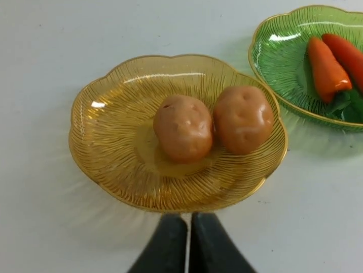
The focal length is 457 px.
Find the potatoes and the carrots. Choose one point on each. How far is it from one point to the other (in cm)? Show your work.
Potatoes: pixel (183, 128), depth ≈ 48.0 cm
Carrots: pixel (326, 70), depth ≈ 59.9 cm
Offset in the image plane ≈ 20.2 cm
Depth offset = 59.9 − 48.0 = 11.9 cm
Total distance = √(offset in the image plane² + depth offset²) = √(20.2² + 11.9²) = 23.4 cm
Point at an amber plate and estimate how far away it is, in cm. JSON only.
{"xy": [106, 136], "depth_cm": 53.7}
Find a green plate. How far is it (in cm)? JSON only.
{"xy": [283, 60], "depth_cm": 65.3}
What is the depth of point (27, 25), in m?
0.696
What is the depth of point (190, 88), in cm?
59.2
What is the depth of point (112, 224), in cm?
47.5
